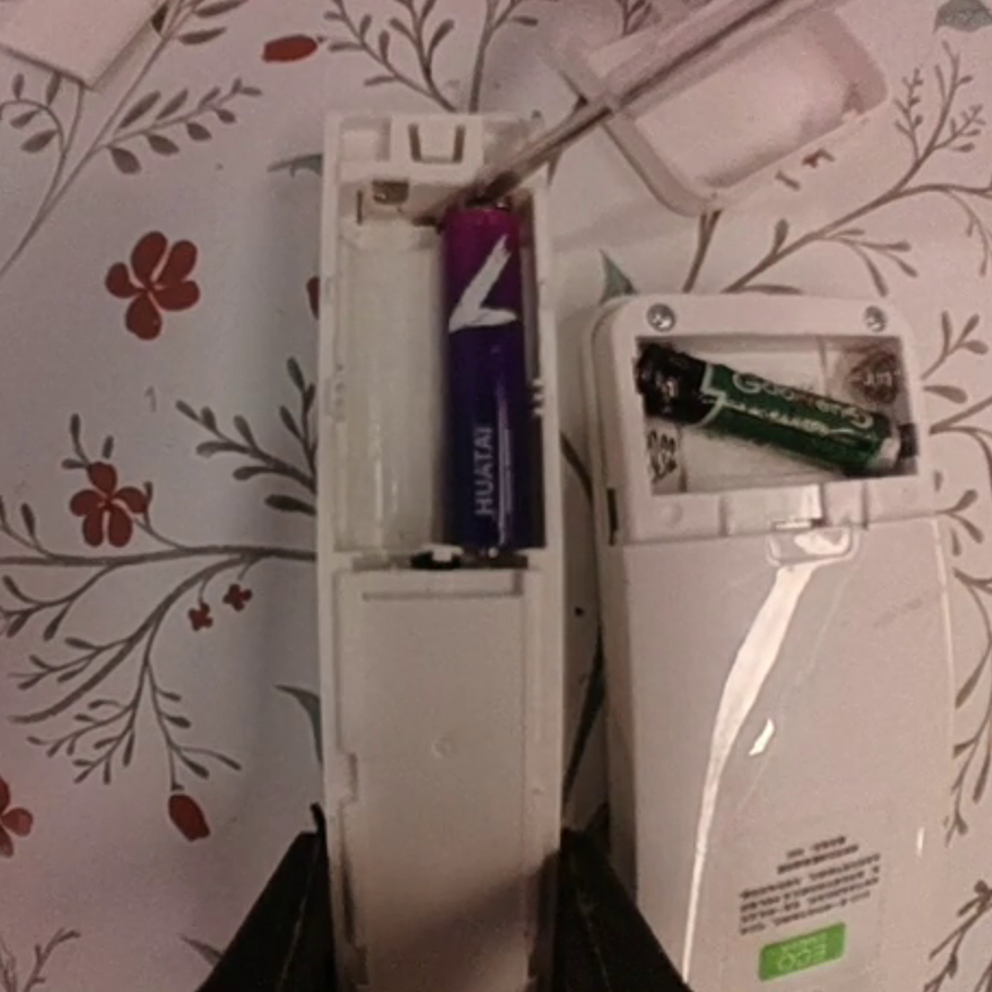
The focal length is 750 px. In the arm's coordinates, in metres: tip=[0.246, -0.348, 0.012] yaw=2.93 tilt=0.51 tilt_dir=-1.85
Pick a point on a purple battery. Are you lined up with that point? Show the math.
Purple battery: pixel (489, 445)
Spot straight below the gripper: (444, 865)
Offset right in the picture ≈ 0.005 m
Offset up in the picture ≈ 0.056 m
Picture right, in the arm's axes = (cos(yaw), sin(yaw)) = (cos(2.93), sin(2.93)) = (-0.978, 0.210)
Picture up, in the arm's axes = (-sin(yaw), cos(yaw)) = (-0.210, -0.978)
Move = offset right * picture right + offset up * picture up = 0.005 * (-0.978, 0.210) + 0.056 * (-0.210, -0.978) = (-0.017, -0.054) m
New position = tip + move = (0.246, -0.348) + (-0.017, -0.054) = (0.229, -0.402) m
Length of the move = sqrt((-0.017)^2 + (-0.054)^2) = 0.057 m
Lined up (within 0.02 m)? 0.057 >= 0.02, so no
